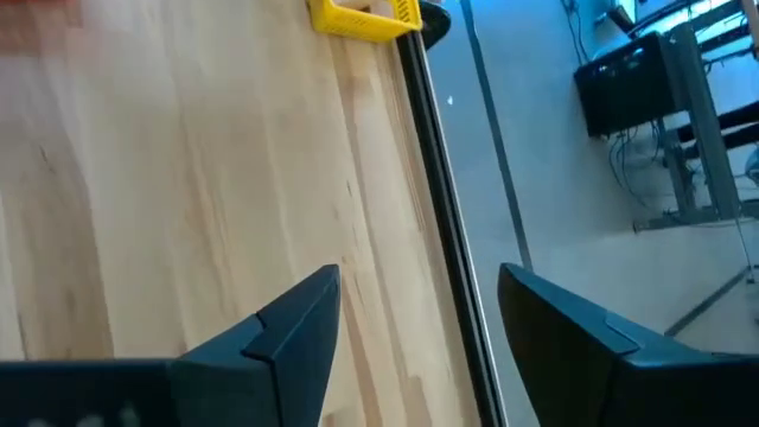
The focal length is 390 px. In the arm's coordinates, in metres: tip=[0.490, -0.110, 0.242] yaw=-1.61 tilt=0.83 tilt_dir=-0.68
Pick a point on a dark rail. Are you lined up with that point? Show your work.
Dark rail: at (445, 214)
Going straight down, the gripper lands at: (232, 305)
Error right in the picture ≈ 0.224 m
Error up in the picture ≈ 0.110 m
Picture right, in the arm's axes = (cos(yaw), sin(yaw)) = (cos(-1.61), sin(-1.61)) = (-0.039, -0.999)
Picture up, in the arm's axes = (-sin(yaw), cos(yaw)) = (0.999, -0.039)
Move = error right × picture right + error up × picture up = 0.224 × (-0.039, -0.999) + 0.110 × (0.999, -0.039) = (0.101, -0.228) m
Target = tip + move = (0.490, -0.110) + (0.101, -0.228) = (0.591, -0.338) m
Length of the move = √(0.101² + (-0.228)²) = 0.249 m
Lined up (within 0.02 m)? 0.249 ≥ 0.02, so no
